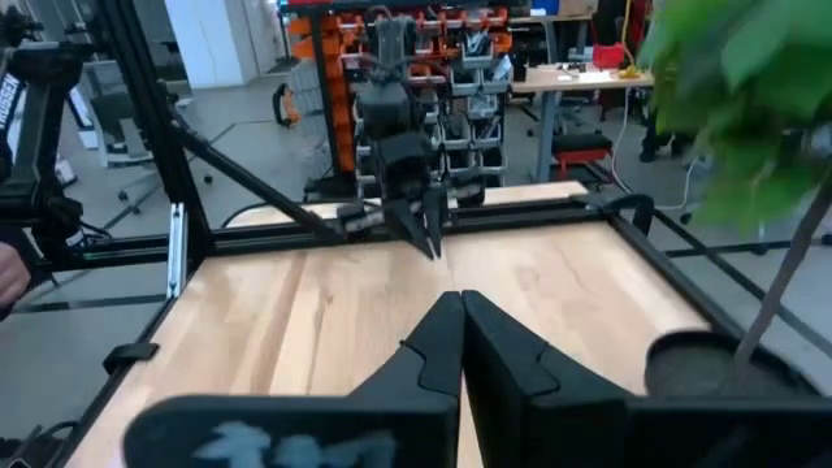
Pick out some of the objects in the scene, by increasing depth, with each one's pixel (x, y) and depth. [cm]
- green potted plant: [752, 78], 18.6 cm
- wooden desk: [319, 321], 57.7 cm
- metal storage bin rack: [334, 30], 232.4 cm
- wooden desk: [546, 79], 237.3 cm
- red bag: [603, 56], 243.5 cm
- gray office chair: [122, 143], 293.7 cm

